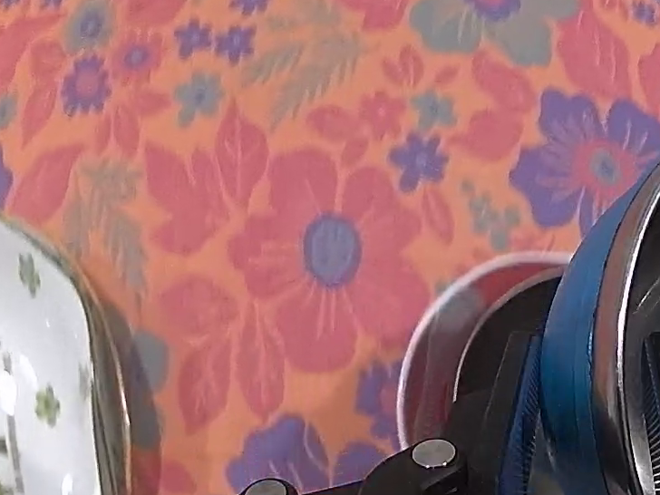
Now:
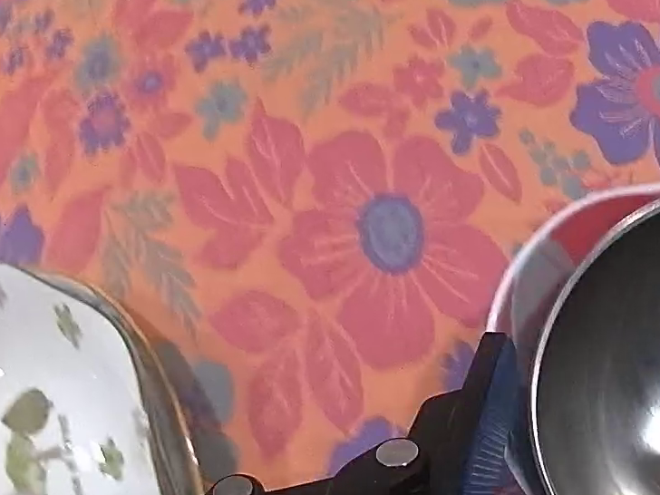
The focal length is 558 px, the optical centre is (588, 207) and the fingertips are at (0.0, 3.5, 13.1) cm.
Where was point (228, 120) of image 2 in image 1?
[202, 111]
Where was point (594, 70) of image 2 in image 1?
[540, 134]
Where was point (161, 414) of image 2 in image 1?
[105, 376]
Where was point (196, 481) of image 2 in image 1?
[125, 442]
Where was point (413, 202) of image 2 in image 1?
[356, 227]
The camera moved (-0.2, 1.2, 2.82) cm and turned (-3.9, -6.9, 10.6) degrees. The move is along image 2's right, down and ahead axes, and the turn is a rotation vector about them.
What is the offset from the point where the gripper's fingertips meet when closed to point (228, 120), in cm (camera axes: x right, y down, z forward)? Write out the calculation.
Same point in image 1: (202, 111)
Lens distortion: too large to triangulate
Depth by eye: about 23.9 cm
Right of the camera: about -18.4 cm
Down from the camera: about -4.5 cm
From the fingertips = (right, down, depth) - fingertips = (-18.4, -4.5, 23.9) - (0.0, 3.5, 13.1) = (-18.4, -8.0, 10.8) cm
Between the fingers? no
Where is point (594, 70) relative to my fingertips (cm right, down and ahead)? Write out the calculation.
Same point in image 1: (540, 134)
Lens distortion: too large to triangulate
Depth by eye: about 29.5 cm
Right of the camera: about 0.3 cm
Down from the camera: about -7.4 cm
From the fingertips = (right, down, depth) - fingertips = (0.3, -7.4, 29.5) - (0.0, 3.5, 13.1) = (0.3, -10.9, 16.4) cm
Between the fingers? no
